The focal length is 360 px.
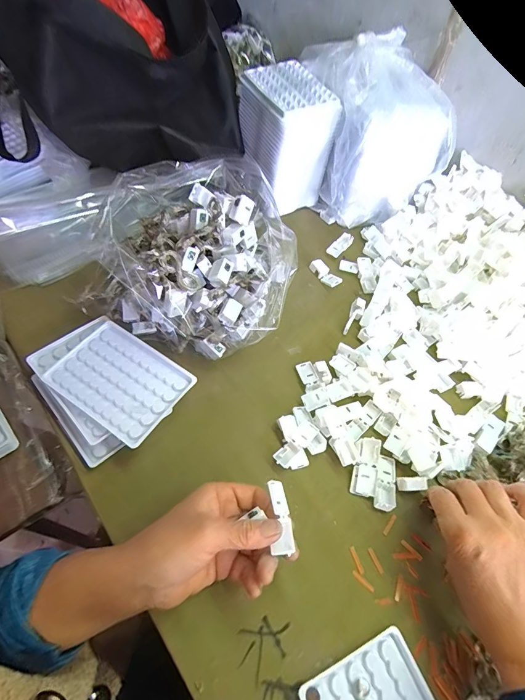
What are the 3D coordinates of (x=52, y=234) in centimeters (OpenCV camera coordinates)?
(-29.1, -16.0, 50.1)

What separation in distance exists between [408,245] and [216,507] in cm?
45.6

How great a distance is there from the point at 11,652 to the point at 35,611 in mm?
31

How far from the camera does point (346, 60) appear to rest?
1.597 ft

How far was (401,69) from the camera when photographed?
475 millimetres

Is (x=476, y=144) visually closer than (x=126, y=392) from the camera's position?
No

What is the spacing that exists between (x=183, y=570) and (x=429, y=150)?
1.896 feet

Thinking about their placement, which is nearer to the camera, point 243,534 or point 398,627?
point 243,534

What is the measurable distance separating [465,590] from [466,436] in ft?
0.57

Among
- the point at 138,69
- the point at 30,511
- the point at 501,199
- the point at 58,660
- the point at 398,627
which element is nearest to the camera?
the point at 58,660

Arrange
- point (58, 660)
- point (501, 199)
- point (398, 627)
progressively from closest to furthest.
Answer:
point (58, 660)
point (398, 627)
point (501, 199)

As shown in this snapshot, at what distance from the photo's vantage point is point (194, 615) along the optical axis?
0.29 m

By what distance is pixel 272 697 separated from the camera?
0.28 metres

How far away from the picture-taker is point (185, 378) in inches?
15.18

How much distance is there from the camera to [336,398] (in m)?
0.40

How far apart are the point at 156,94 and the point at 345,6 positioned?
352 millimetres

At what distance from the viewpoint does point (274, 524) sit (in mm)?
282

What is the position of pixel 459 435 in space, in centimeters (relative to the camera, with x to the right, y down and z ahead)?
(21.7, 9.4, 39.7)

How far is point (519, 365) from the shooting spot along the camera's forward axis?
0.45 meters

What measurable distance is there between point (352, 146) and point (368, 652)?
545 mm

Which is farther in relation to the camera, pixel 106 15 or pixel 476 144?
pixel 476 144

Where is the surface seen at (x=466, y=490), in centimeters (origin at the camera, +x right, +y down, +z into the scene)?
(17.5, 12.0, 31.1)

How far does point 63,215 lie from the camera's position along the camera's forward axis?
509mm
